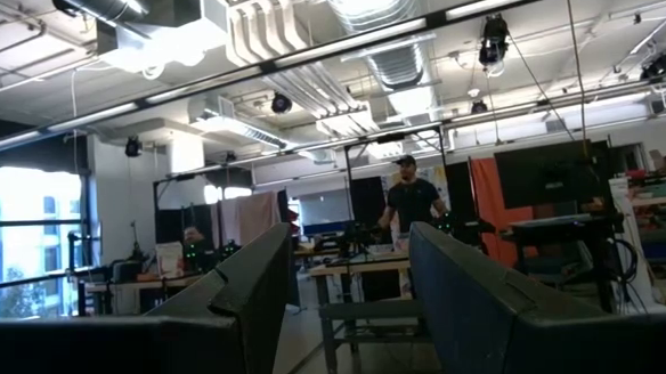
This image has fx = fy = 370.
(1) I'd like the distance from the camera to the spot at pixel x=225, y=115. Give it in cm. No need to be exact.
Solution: 385 centimeters
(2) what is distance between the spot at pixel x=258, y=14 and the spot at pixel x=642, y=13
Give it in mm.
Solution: 3412 millimeters
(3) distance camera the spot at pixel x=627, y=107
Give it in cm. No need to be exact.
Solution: 423 centimeters
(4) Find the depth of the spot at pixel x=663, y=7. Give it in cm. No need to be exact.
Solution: 332 centimeters
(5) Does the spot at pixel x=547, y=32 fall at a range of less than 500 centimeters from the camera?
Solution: Yep
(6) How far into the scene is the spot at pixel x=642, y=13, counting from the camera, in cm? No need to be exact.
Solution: 334 centimeters
